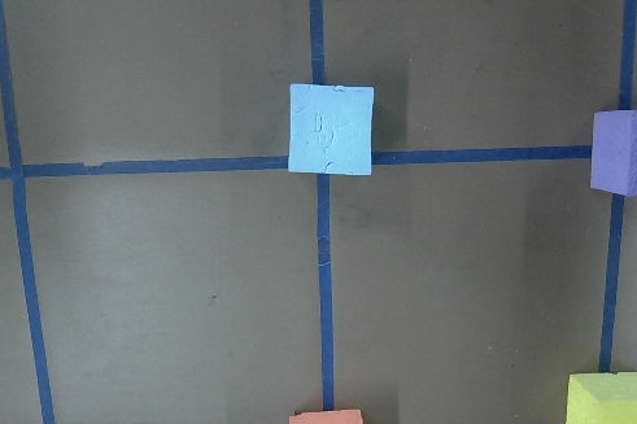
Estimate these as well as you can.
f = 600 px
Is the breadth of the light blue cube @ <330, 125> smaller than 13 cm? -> Yes.
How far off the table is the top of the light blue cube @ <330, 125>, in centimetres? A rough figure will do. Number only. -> 6
